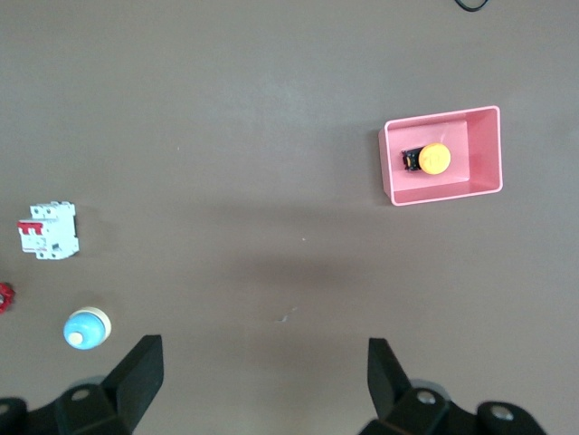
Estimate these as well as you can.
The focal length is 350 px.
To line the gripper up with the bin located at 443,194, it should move 22 cm to the right and 6 cm up.
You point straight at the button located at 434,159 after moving 19 cm to the right and 10 cm up.
